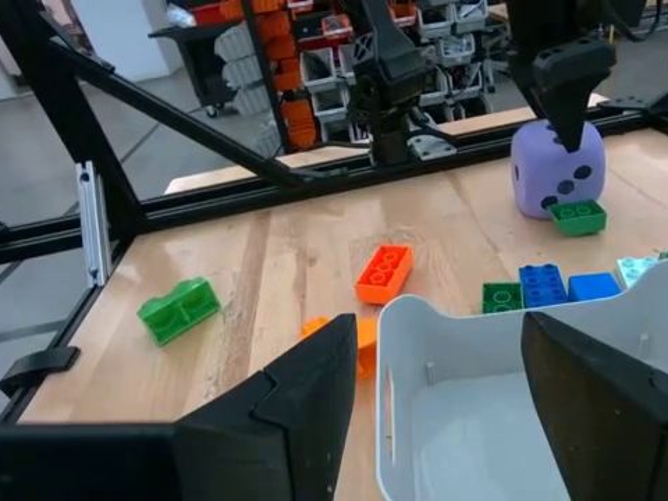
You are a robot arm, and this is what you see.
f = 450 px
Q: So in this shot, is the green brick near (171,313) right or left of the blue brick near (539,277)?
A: left
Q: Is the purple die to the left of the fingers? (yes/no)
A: no
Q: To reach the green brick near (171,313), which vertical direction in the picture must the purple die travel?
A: down
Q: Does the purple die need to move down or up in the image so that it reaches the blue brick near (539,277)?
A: down
